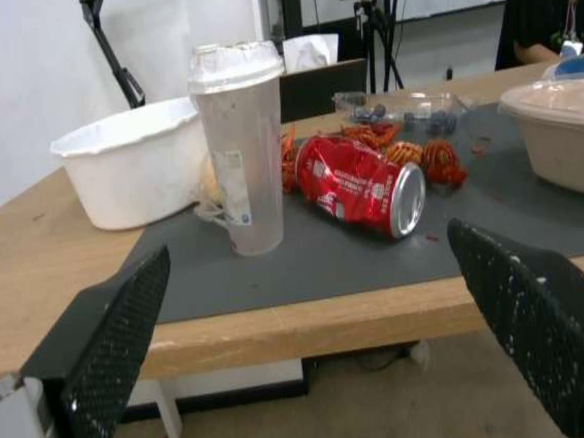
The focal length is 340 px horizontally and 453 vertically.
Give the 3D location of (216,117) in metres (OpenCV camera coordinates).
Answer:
(-0.064, -0.064, 0.279)

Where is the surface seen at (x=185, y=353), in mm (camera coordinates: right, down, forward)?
(-82, 77, 254)

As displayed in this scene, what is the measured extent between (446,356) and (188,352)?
126.6 cm

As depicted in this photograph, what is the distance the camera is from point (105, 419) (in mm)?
78

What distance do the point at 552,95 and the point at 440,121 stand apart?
0.175 meters

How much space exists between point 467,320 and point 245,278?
0.591 ft

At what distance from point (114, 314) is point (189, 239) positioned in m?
0.312

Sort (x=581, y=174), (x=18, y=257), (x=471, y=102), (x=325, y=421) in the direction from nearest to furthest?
(x=581, y=174)
(x=18, y=257)
(x=471, y=102)
(x=325, y=421)

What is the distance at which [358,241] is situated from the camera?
0.324 meters

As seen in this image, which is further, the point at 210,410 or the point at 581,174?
the point at 210,410

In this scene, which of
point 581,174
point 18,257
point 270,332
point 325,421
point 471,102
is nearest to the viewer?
point 270,332

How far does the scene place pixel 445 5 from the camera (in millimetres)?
2461

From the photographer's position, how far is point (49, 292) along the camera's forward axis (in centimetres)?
34.8

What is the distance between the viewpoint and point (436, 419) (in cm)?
110.5

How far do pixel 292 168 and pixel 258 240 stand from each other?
132 mm

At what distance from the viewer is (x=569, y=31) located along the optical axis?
165.4 cm

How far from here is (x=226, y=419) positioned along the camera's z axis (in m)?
1.211

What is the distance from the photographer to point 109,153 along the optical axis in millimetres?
379

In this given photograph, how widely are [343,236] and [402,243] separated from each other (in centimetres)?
5.6

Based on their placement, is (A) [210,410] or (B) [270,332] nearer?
(B) [270,332]

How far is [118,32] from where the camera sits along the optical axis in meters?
0.784

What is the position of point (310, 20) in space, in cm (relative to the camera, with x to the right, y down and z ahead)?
(14.6, -118.6, 264.8)

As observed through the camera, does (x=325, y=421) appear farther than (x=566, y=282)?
Yes
